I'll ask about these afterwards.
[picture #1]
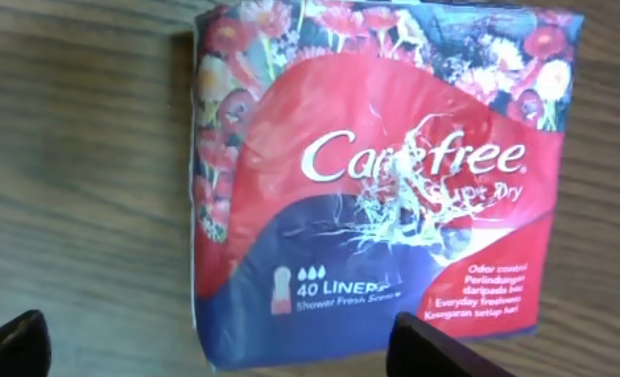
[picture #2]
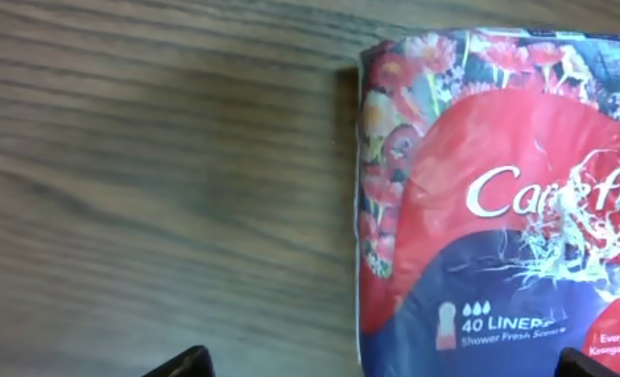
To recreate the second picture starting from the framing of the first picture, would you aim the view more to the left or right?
Left.
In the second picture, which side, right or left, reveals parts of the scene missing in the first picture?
Left.
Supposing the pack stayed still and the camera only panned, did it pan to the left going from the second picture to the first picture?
No.
